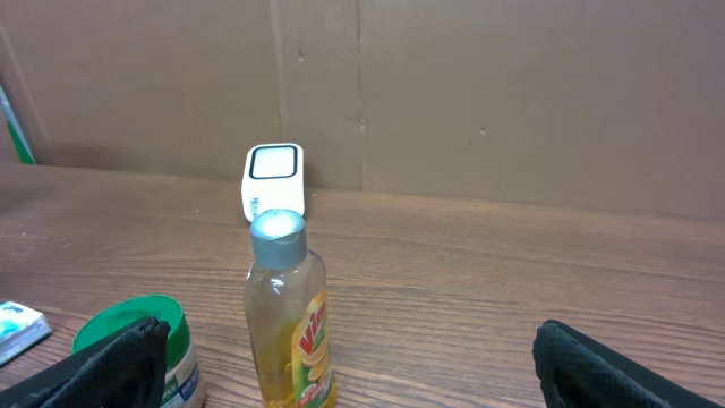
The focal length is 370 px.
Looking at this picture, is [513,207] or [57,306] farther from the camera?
[513,207]

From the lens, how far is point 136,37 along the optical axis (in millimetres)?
666

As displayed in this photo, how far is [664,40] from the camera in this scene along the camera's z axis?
459mm

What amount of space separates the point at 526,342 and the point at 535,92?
1.173 feet

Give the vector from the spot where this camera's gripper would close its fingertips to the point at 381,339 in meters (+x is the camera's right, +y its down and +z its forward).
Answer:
(0.020, 0.092, 0.246)

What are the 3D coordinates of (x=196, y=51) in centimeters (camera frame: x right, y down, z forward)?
(-28.7, -26.5, 64.3)

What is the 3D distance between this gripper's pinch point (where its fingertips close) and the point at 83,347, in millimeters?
223

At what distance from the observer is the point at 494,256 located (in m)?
0.46

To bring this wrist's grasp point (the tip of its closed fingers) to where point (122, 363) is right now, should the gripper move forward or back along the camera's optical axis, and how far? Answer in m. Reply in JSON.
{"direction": "back", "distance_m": 0.018}

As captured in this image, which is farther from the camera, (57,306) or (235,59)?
(235,59)

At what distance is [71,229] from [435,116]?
22.92 inches

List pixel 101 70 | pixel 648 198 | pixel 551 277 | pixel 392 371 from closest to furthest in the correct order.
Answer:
1. pixel 392 371
2. pixel 551 277
3. pixel 648 198
4. pixel 101 70

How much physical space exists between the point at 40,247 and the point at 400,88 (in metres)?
0.56

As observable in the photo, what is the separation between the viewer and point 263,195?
531 mm

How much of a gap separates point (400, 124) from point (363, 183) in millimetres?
127

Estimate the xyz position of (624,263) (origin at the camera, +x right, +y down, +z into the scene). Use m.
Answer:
(0.323, 0.074, 0.442)

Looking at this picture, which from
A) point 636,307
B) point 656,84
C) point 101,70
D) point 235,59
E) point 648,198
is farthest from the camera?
point 101,70

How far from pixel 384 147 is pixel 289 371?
44.5cm

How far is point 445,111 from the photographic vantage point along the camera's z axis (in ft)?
1.87

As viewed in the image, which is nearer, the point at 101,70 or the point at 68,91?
the point at 101,70

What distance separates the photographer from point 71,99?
30.50 inches

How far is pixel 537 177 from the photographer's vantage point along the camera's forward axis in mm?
573

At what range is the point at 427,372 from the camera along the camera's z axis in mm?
307

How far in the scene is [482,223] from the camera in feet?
1.77

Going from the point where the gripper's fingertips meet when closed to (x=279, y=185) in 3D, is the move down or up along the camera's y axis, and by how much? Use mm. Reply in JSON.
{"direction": "up", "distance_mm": 60}

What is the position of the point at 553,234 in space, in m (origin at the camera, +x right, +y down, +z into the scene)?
(0.269, 0.044, 0.508)

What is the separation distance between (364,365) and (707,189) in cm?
55.4
